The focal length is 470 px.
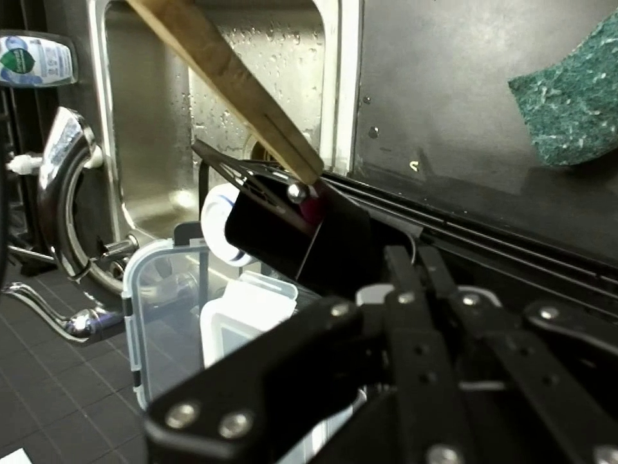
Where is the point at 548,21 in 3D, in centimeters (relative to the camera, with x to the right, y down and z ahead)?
(16.4, -14.4, 31.7)

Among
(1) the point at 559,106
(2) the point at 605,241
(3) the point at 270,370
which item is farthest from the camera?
(2) the point at 605,241

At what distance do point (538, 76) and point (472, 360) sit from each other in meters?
0.26

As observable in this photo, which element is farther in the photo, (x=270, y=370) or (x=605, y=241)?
(x=605, y=241)

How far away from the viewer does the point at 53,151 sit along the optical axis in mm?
508

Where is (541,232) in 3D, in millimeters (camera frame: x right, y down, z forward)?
(177, 0, 352)

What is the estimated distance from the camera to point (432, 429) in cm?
7.3

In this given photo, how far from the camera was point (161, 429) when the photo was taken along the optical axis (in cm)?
8.1

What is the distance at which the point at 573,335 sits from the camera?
0.11 meters

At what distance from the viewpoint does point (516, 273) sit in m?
0.25

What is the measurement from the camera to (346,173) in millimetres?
476

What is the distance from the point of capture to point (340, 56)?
447 millimetres

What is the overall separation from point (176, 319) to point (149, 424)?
42.3cm

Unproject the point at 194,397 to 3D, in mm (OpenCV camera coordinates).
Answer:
(-21, 31, 89)

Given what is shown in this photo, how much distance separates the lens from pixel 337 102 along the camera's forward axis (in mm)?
462

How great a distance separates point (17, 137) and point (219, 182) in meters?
0.70

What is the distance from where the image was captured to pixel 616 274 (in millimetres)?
284

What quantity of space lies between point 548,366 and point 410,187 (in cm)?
34.5

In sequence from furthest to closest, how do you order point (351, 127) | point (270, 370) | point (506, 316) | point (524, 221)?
point (351, 127), point (524, 221), point (506, 316), point (270, 370)

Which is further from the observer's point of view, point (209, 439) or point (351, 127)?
point (351, 127)

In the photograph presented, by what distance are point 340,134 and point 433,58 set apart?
120 mm

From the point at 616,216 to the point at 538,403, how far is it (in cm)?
29.1

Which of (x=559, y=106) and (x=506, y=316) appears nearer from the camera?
(x=506, y=316)
